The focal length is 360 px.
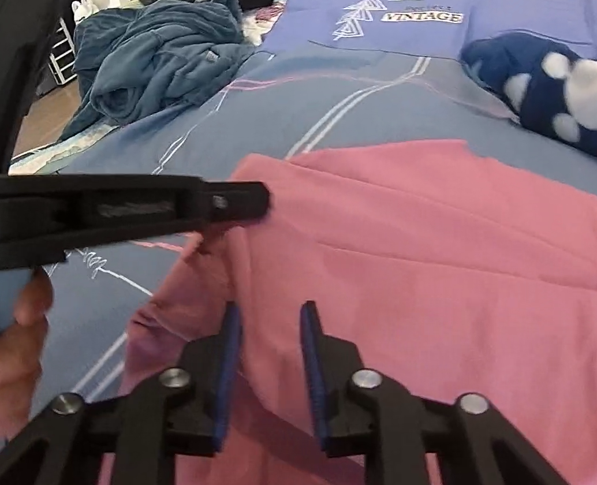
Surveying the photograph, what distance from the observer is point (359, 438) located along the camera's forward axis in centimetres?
6.8

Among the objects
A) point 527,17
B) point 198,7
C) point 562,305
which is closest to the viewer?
point 562,305

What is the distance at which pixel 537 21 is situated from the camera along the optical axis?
0.443 metres

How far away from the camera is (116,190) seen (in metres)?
0.085

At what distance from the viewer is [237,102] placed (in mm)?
520

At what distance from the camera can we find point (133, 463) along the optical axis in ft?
0.166

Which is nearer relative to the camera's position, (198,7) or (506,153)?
(506,153)

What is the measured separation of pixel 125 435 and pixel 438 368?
0.406 feet

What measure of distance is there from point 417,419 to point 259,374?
3.14 inches

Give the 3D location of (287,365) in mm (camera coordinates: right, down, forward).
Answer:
(-4, 49, 135)

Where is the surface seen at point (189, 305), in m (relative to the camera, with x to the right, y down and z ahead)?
(-0.056, 0.033, 0.175)

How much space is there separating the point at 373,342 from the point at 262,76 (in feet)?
1.700

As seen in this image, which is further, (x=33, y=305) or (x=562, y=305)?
(x=562, y=305)

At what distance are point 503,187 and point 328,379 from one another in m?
0.181

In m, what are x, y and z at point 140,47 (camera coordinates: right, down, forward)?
(-0.330, -0.412, 0.614)

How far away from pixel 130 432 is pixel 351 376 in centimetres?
5.3

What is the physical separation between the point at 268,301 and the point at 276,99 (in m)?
0.361

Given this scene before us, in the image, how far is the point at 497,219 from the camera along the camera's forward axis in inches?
7.21

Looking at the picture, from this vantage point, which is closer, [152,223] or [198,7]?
[152,223]

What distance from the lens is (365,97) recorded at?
0.349 meters

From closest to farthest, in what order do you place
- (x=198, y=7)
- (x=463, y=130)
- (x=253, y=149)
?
(x=463, y=130), (x=253, y=149), (x=198, y=7)

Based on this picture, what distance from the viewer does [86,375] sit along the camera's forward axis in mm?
169

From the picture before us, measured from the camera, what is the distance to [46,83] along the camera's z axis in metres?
2.930
